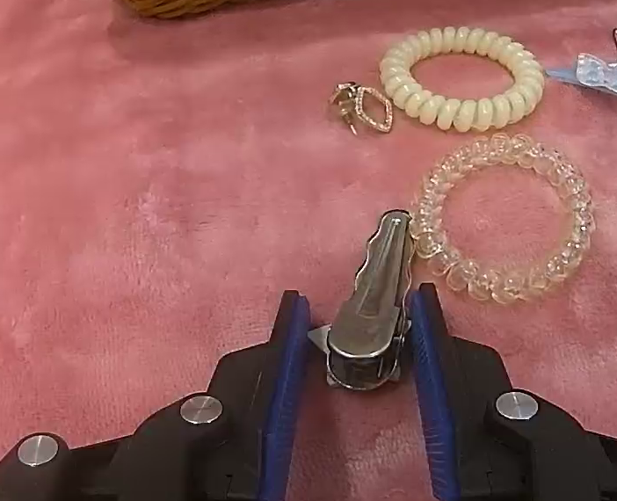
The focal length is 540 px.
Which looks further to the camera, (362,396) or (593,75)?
(593,75)

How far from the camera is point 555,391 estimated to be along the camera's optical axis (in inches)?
4.32

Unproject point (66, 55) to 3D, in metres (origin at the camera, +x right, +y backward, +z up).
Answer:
(-0.101, -0.196, 0.076)

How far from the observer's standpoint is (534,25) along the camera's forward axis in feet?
0.616

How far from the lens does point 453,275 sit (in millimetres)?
129

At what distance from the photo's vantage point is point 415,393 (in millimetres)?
114

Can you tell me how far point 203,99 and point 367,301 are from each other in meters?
0.095

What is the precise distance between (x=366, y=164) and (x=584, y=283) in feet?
0.226

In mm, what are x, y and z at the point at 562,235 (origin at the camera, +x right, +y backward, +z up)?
(67, -132, 3)

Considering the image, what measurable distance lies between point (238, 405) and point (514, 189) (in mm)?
98

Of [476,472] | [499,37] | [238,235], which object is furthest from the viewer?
[499,37]

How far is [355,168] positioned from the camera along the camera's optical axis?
15.2 cm

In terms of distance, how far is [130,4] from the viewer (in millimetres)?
213

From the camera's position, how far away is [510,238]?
133mm

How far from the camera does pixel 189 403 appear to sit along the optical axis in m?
0.083

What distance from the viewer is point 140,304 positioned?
131 mm

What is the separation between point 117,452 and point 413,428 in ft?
0.198

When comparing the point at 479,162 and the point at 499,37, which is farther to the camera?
the point at 499,37

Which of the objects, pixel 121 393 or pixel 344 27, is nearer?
pixel 121 393

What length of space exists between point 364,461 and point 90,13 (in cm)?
21.3

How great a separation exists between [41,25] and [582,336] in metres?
0.244

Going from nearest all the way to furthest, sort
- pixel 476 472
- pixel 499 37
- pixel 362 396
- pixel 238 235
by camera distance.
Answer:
pixel 476 472
pixel 362 396
pixel 238 235
pixel 499 37

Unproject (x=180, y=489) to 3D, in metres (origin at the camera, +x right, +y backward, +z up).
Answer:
(-0.017, -0.066, -0.032)
